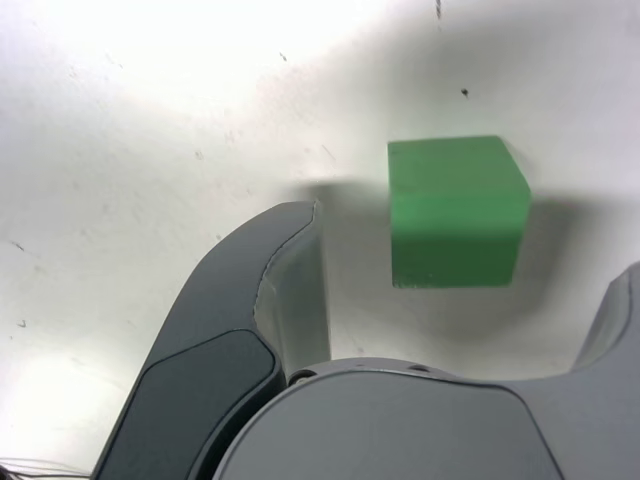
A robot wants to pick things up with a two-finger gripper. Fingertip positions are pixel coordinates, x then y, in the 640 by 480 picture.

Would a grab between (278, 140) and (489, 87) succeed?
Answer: No

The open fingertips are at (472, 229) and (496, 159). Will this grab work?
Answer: No

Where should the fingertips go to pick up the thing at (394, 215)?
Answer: [[362, 215], [529, 136]]

